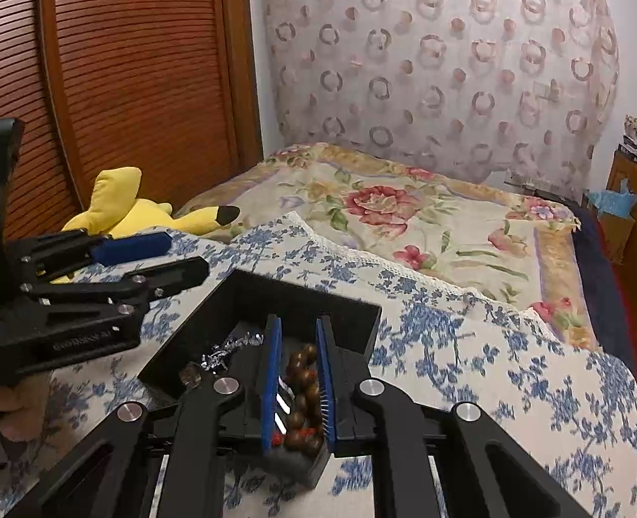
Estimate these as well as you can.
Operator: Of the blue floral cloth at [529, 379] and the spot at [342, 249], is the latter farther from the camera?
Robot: yes
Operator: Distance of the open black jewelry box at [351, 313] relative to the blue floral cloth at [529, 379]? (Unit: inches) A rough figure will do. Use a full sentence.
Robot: distance from the blue floral cloth at [529, 379] to the open black jewelry box at [351, 313] is roughly 7 inches
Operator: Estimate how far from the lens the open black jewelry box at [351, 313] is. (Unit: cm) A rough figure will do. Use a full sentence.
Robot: Relative to the camera, the open black jewelry box at [351, 313] sits at a depth of 23 centimeters.
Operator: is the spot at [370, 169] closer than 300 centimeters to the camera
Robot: yes
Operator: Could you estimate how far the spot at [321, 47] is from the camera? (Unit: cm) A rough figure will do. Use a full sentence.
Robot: The spot at [321, 47] has a depth from the camera of 168 centimeters.
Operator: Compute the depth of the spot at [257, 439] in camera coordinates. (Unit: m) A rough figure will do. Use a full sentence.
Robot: From the viewpoint of this photo, the spot at [257, 439] is 0.06 meters away.
